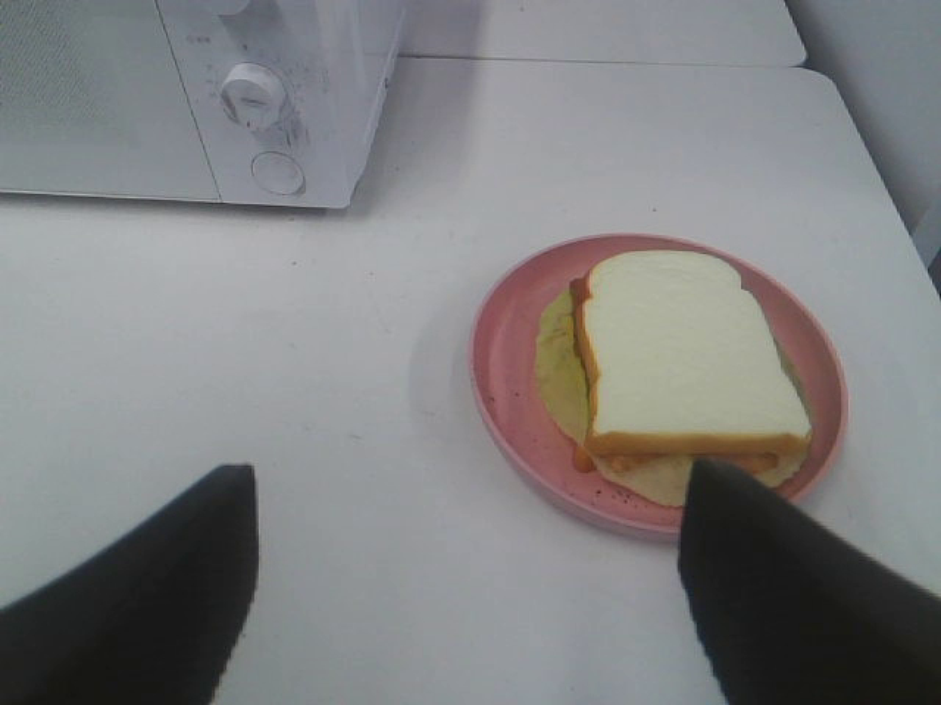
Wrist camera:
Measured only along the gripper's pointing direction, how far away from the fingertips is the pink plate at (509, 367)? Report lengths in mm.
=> 301
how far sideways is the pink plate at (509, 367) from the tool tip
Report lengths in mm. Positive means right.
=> +30
